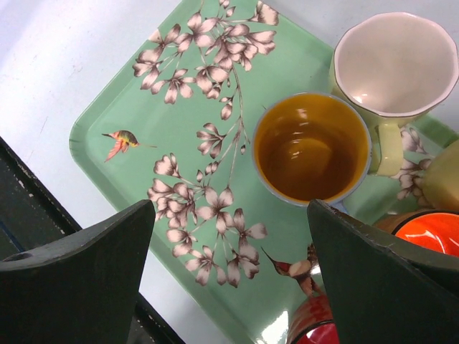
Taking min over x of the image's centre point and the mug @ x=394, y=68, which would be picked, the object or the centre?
the centre
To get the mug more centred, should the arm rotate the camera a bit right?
yes
